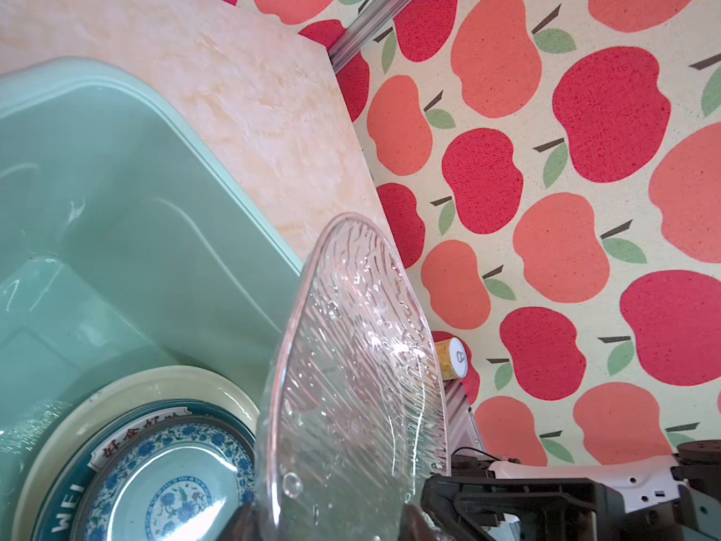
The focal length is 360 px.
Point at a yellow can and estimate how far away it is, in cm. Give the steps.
Position in the image: (452, 358)
Opposite edges: (448, 339), (457, 378)
Size in the image = √((457 - 448)² + (378 - 339)²) = 40 px
Physical size ≈ 7.3 cm
Distance = focal length · physical size / size in the image = 360 · 7.3 / 40 = 65.7 cm
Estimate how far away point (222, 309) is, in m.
0.292
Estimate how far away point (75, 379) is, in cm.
29.9
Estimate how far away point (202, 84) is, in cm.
48.2
